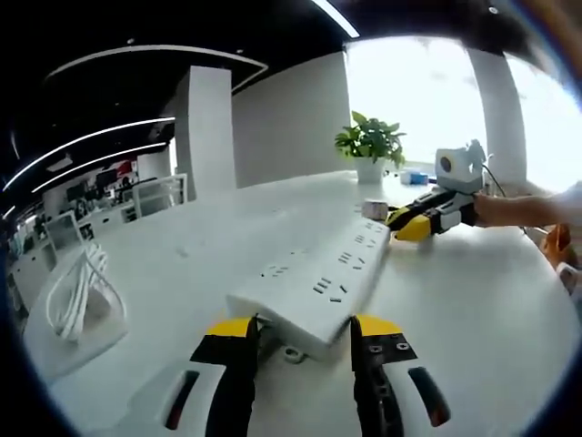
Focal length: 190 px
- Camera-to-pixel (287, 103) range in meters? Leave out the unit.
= 2.41
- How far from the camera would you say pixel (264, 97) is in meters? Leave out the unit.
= 2.61
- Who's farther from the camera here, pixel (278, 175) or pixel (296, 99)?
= pixel (278, 175)
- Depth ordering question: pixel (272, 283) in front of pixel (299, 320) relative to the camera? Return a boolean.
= False
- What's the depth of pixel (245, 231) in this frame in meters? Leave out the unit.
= 0.31
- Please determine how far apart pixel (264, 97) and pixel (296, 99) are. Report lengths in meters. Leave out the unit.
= 0.70
